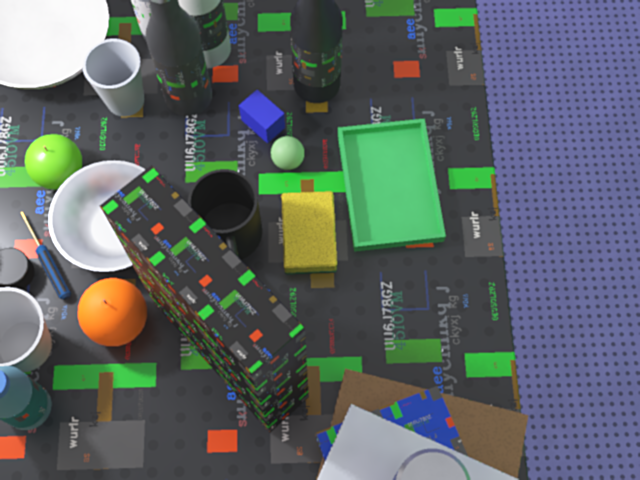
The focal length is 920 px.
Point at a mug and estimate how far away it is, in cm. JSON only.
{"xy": [229, 209], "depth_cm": 109.9}
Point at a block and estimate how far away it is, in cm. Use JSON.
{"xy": [262, 116], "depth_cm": 110.8}
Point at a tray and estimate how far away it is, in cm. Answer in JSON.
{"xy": [390, 185], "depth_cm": 111.2}
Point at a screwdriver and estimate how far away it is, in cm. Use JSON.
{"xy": [50, 267], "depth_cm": 106.2}
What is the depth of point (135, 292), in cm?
101.1
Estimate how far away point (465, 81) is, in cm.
116.7
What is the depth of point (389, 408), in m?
0.964
